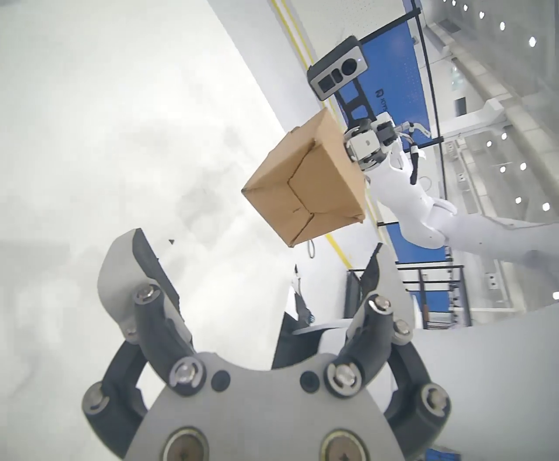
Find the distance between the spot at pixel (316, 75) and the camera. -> From the viewpoint of this photo, the spot at pixel (316, 75) is 239 mm away.
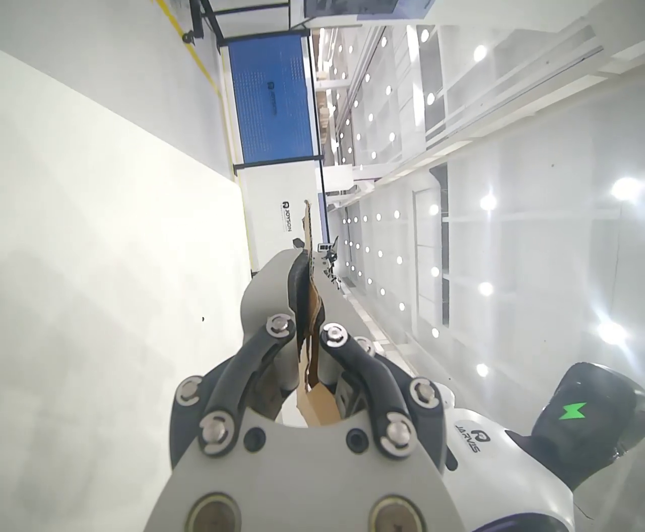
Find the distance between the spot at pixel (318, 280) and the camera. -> From the viewpoint of this photo, the spot at pixel (318, 280) is 117 mm away.
